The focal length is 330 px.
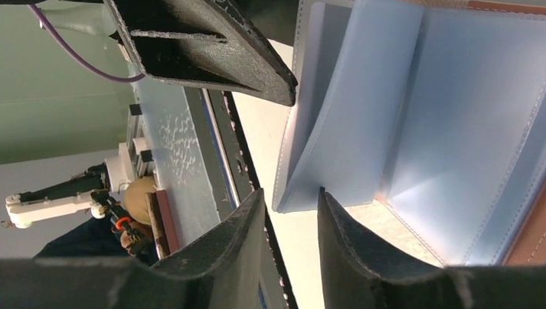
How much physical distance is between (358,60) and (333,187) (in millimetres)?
61

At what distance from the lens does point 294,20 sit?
0.519ft

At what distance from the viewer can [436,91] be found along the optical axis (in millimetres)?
141

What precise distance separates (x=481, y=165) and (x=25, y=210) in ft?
3.79

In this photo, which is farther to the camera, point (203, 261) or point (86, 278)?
point (203, 261)

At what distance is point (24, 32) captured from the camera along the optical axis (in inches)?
48.92

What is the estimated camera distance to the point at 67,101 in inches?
62.21

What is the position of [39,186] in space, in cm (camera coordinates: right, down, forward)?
(-127.0, 17.4, 186.5)

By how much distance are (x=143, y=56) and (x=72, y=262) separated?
0.461ft

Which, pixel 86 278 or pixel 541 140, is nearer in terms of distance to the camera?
pixel 86 278

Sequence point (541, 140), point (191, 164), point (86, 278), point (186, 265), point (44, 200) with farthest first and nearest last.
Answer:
point (44, 200)
point (191, 164)
point (541, 140)
point (186, 265)
point (86, 278)

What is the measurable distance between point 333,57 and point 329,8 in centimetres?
1.9

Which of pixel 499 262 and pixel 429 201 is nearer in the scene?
pixel 499 262

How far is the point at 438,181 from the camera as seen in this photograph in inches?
5.80

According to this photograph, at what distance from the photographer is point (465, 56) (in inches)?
5.03

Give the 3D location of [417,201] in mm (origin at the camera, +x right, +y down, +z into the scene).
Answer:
(72, 23, 159)

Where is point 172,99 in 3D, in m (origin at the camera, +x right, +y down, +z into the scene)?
(-0.160, -0.088, 0.542)

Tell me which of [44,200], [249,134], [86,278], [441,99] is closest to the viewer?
[86,278]

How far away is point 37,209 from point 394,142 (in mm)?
1105

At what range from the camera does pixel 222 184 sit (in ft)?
1.31

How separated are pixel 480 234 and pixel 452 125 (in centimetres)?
4.8

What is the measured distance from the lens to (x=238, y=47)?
13.1 centimetres

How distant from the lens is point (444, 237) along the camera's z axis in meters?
0.15
